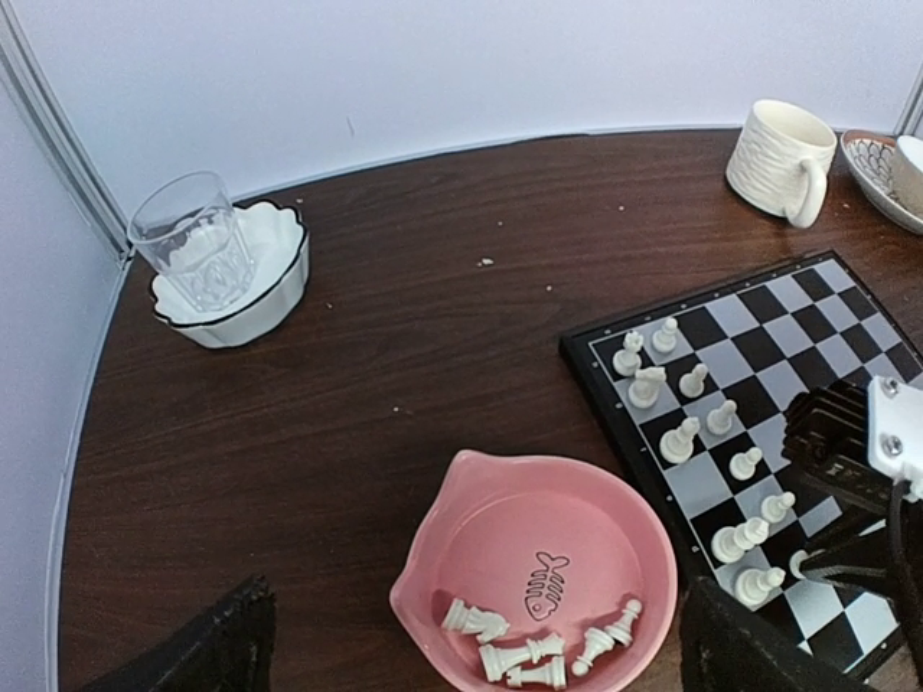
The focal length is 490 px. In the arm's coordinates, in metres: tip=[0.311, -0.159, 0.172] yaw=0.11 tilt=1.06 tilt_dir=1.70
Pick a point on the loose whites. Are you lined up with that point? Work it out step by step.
Loose whites: pixel (525, 658)
Spot straight below the gripper: (493, 644)
Offset right in the image ~ 0.015 m
Offset up in the image ~ -0.008 m
Image right, in the arm's axes = (cos(yaw), sin(yaw)) = (cos(0.11), sin(0.11)) = (0.994, 0.110)
Image up, in the arm's axes = (-sin(yaw), cos(yaw)) = (-0.110, 0.994)
Move = offset right * image right + offset up * image up = 0.015 * (0.994, 0.110) + (-0.008) * (-0.110, 0.994) = (0.016, -0.006) m
Target = tip + move = (0.311, -0.159) + (0.016, -0.006) = (0.327, -0.165) m
Length of the move = sqrt(0.016**2 + (-0.006)**2) = 0.017 m
Lined up (within 0.02 m)? 0.017 < 0.02, so yes
